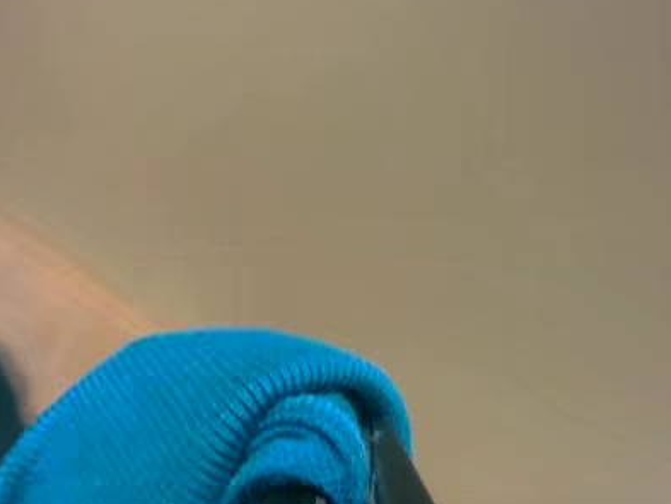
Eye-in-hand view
### Quick one: depth of the surface at column 376, row 111?
A. 1820 mm
B. 932 mm
C. 244 mm
D. 477 mm
D

### Tell which is farther away: the surface at column 579, row 277 or the surface at column 579, row 458.
A. the surface at column 579, row 277
B. the surface at column 579, row 458
B

### Can you estimate how far the surface at column 349, row 86 is from the surface at column 661, row 340?
A. 133 mm
B. 77 mm
C. 231 mm
D. 400 mm
D

### Depth-wise, the surface at column 661, row 340 or the surface at column 458, row 405: which comes first?
A. the surface at column 661, row 340
B. the surface at column 458, row 405
A

### How far is the surface at column 349, row 86 from me, looking through this camera?
A. 1014 mm
B. 217 mm
C. 469 mm
C

### Depth reading at the surface at column 627, row 316?
A. 540 mm
B. 921 mm
A

